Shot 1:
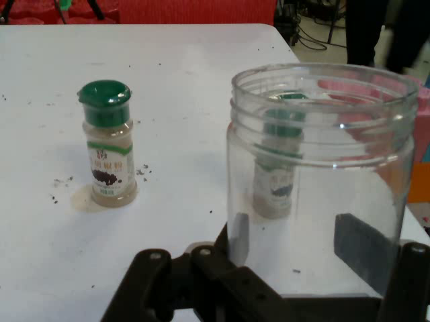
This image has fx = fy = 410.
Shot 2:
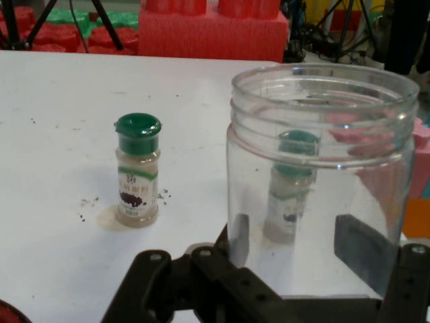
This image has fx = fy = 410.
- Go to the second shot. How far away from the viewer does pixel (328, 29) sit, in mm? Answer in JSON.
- {"value_mm": 2975}
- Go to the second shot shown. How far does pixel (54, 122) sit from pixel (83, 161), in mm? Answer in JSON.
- {"value_mm": 105}
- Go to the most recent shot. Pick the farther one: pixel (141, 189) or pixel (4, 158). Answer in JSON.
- {"value": "pixel (4, 158)"}
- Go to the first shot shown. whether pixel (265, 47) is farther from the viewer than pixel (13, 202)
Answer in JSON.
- {"value": true}
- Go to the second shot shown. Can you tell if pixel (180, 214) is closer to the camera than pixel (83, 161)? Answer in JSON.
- {"value": true}
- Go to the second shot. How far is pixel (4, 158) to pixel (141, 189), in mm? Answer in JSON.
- {"value_mm": 198}
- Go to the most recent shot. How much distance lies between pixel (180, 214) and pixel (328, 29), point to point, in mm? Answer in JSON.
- {"value_mm": 2899}
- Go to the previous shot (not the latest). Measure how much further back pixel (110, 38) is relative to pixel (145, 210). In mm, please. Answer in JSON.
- {"value_mm": 314}
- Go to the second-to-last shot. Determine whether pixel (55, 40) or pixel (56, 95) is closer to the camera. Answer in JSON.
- {"value": "pixel (56, 95)"}
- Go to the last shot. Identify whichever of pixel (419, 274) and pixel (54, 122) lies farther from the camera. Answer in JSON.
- {"value": "pixel (54, 122)"}
